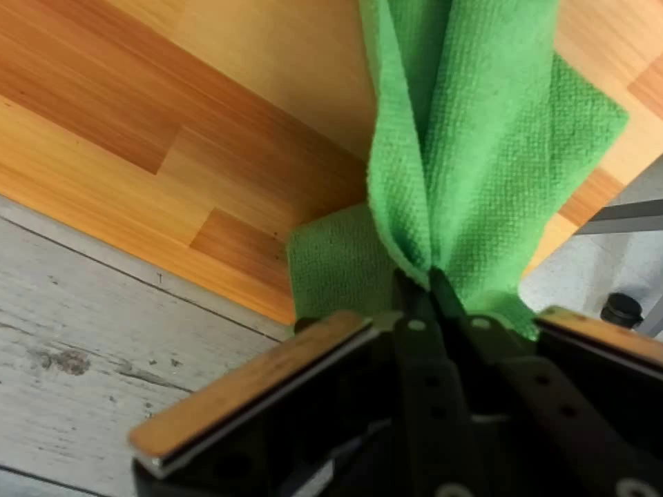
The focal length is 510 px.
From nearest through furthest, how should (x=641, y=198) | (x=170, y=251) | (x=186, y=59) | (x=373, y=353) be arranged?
(x=373, y=353), (x=186, y=59), (x=170, y=251), (x=641, y=198)

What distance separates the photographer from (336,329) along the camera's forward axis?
0.121 metres

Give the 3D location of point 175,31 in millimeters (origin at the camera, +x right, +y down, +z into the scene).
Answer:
(-65, -90, 212)

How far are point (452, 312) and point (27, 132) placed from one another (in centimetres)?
21.1

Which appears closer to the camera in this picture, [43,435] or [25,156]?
[43,435]

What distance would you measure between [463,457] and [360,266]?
15.8 centimetres

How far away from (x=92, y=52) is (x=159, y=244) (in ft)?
0.315

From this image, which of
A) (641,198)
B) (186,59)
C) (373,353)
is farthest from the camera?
(641,198)

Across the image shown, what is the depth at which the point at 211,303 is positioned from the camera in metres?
0.280

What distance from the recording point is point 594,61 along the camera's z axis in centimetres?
21.7

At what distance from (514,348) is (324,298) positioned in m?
0.127

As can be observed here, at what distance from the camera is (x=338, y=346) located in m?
0.115

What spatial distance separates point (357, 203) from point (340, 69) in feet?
0.214

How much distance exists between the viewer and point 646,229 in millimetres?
892

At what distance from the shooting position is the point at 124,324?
0.237 meters

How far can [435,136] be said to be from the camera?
0.181 m

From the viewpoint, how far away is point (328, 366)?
0.109 metres

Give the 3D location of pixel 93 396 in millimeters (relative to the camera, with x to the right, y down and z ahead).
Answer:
(-95, 59, 203)

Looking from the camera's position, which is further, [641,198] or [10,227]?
[641,198]

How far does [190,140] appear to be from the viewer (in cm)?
23.8

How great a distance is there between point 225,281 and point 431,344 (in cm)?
18.3

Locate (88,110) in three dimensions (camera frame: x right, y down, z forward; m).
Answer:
(-0.109, -0.062, 0.231)

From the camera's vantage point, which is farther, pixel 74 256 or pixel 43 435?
pixel 74 256
